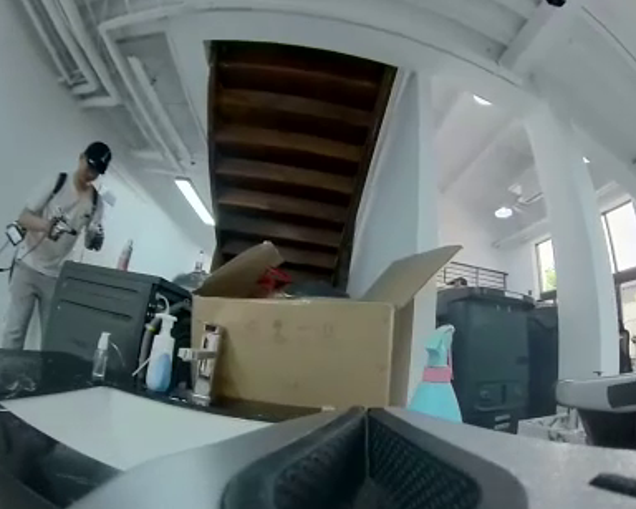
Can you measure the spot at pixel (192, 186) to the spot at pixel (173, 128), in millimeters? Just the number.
890
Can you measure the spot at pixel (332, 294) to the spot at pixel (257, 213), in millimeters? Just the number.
1208
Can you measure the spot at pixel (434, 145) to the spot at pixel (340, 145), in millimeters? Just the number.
921
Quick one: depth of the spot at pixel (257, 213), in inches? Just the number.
91.2
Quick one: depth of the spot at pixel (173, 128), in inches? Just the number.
82.5
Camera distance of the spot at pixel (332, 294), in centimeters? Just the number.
150.1
